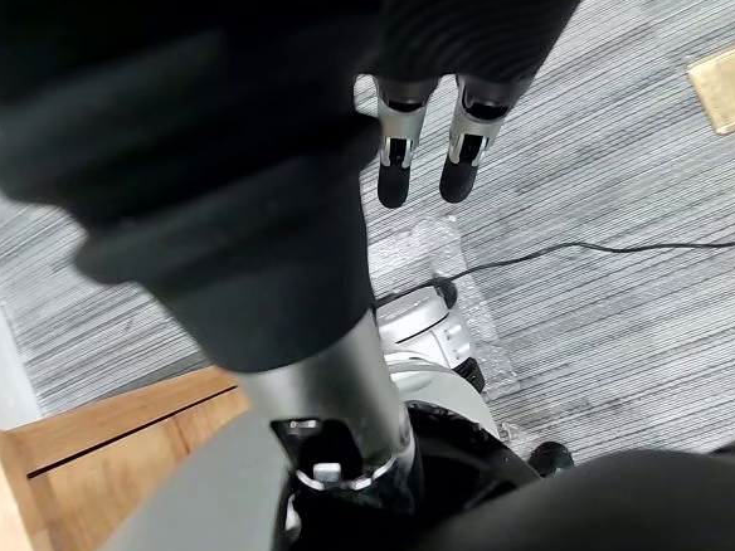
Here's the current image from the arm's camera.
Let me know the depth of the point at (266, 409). It's about 6.8cm away.
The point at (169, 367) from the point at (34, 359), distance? I'd say 39.4cm.
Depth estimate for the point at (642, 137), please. Roughly 67.7cm from the viewpoint.
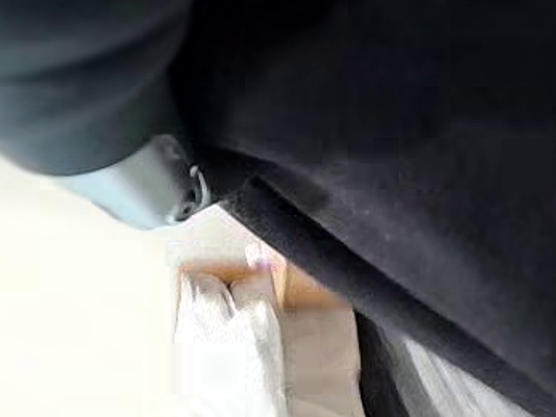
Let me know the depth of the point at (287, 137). It's about 10.3cm away.
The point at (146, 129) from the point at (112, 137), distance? I'd say 0.6cm.
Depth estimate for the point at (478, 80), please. Roughly 9.6cm from the viewpoint.
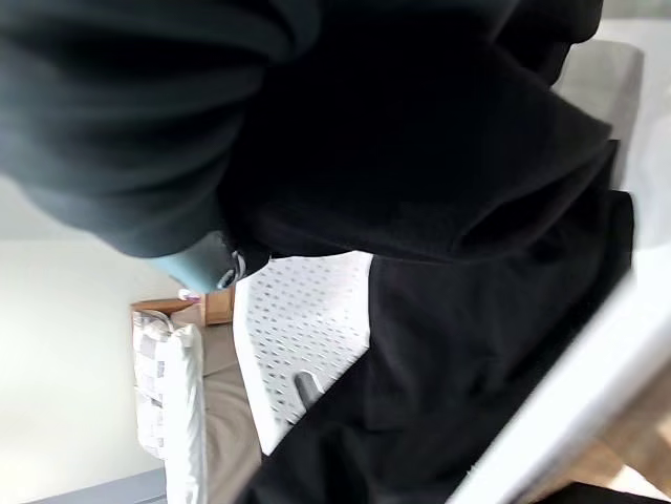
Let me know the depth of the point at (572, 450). It's about 17.5cm away.
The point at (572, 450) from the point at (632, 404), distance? I'd say 4.5cm.
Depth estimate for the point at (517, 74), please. Roughly 8.2cm from the viewpoint.
